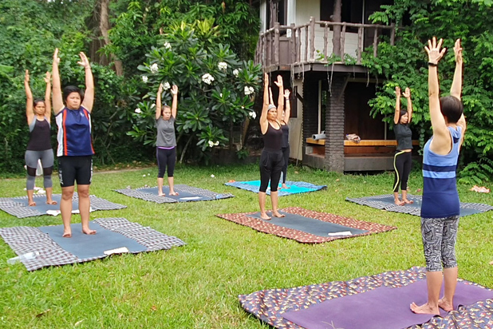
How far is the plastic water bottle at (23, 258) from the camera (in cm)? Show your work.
Edge pixels: (6, 262), (39, 253)
True span ≈ 33.8 cm
Apparent span = √((39 - 6)² + (262 - 253)²) = 34 px
Focal length ≈ 490 px
Distance from the camera = focal length · true span / apparent span = 490 · 33.8 / 34 = 487.1 cm
